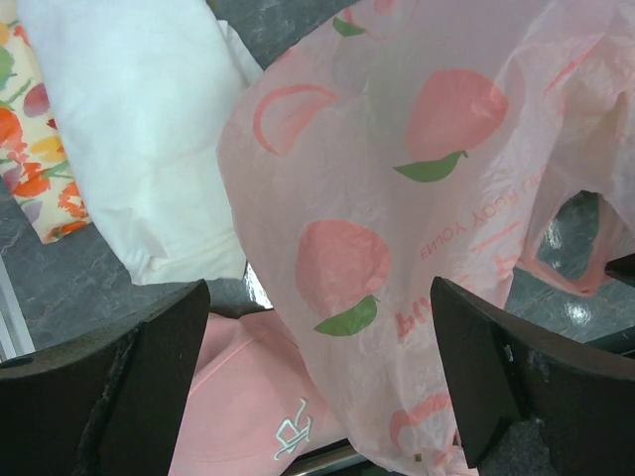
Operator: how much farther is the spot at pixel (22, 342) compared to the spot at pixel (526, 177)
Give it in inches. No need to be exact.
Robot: 6 in
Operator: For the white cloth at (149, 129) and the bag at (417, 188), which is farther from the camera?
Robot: The white cloth
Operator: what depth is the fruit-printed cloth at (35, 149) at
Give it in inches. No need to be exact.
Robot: 13 in
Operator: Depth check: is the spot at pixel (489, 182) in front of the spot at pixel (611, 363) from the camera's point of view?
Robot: No
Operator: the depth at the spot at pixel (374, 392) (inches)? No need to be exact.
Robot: 9 in
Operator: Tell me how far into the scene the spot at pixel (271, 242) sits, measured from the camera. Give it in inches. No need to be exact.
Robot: 10 in
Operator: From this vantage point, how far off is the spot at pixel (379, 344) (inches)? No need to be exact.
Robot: 9 in
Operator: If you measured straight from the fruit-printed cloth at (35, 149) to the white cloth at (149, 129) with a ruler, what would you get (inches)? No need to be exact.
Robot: 4 in
